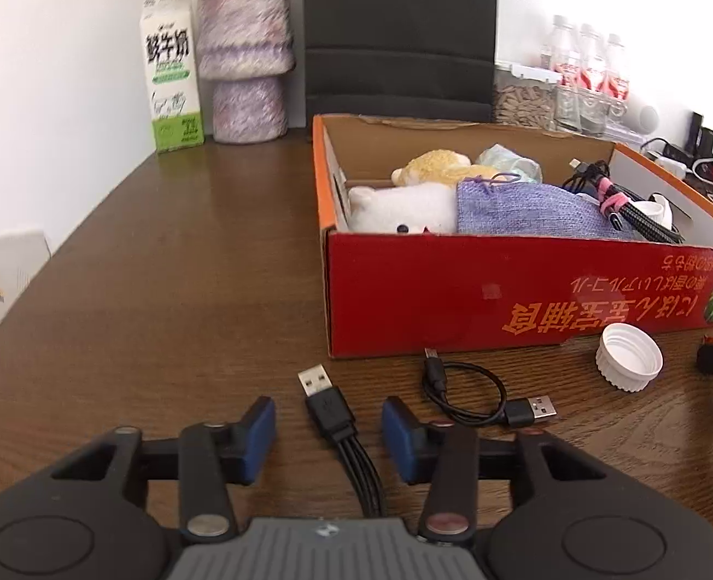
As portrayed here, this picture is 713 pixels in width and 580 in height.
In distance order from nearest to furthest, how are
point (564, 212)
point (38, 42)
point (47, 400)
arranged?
point (47, 400), point (564, 212), point (38, 42)

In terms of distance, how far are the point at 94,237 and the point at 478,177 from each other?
322 millimetres

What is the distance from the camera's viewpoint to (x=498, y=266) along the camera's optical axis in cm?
17.2

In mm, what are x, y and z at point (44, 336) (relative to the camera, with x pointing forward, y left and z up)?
(207, 202, -29)

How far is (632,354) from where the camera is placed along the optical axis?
19.2 cm

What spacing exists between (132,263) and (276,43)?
35.8 centimetres

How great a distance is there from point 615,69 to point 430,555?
0.797 m

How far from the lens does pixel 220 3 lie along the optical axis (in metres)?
0.401

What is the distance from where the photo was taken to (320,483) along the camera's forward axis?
14.9cm

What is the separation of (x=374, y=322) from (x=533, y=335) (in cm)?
8.9

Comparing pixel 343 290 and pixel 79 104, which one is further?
pixel 79 104

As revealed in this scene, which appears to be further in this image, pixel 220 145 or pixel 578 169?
pixel 220 145

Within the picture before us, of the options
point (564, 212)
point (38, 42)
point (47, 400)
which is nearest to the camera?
point (47, 400)

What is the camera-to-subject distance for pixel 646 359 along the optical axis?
0.616 feet

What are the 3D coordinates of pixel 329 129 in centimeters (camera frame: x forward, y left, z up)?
(35.1, 2.3, 14.5)

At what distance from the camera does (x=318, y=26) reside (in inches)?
17.48

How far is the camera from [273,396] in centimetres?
18.5

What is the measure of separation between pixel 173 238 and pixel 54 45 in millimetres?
564

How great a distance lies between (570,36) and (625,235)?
50.3 cm

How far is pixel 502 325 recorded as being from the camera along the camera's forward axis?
0.196m

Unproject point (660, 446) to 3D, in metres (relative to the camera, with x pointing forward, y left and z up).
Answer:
(0.154, -0.157, -0.077)

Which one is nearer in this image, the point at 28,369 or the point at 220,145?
the point at 28,369

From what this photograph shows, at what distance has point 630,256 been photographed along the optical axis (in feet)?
0.573
